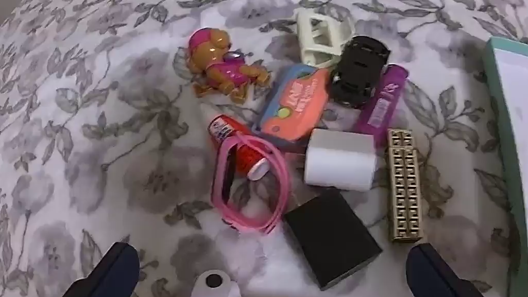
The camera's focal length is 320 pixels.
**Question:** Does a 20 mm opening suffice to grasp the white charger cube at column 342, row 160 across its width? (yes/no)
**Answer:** No

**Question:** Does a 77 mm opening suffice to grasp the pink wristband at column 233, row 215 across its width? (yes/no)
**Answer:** Yes

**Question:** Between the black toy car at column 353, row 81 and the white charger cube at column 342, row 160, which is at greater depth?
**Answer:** The black toy car

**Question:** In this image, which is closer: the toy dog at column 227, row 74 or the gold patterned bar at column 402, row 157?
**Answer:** The gold patterned bar

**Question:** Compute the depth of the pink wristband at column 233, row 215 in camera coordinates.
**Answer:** 205 mm

